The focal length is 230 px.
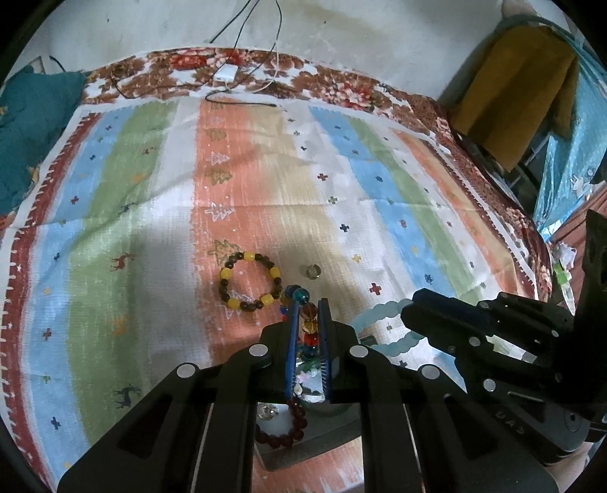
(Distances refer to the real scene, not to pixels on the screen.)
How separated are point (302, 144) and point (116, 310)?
0.469 meters

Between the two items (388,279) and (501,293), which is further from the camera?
(388,279)

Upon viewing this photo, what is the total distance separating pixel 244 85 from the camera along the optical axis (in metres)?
0.579

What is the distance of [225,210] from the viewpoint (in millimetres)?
322

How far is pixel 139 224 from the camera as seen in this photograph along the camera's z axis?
25.7 centimetres

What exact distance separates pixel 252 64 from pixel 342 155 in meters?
0.566

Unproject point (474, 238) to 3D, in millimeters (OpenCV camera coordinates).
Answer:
(463, -34, 529)

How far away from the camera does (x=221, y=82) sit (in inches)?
21.73

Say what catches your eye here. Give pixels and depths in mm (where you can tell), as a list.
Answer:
- dark red bracelet (286,432)
- striped cloth (152,190): 289 mm
- multicoloured bracelet (308,322)
- yellow-and-dark bead bracelet (250,281)
- grey tray (304,455)

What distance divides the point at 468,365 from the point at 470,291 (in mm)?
416

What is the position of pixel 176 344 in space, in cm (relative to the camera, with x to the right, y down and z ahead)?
(-13.8, 9.8, 20.3)

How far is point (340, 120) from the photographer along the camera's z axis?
2.039ft

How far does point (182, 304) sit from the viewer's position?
231 mm

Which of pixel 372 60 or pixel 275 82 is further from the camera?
pixel 372 60

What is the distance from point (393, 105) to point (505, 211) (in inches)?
26.96

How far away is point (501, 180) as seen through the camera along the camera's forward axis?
0.888 m

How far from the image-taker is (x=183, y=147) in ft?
1.191

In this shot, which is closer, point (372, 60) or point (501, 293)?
point (501, 293)
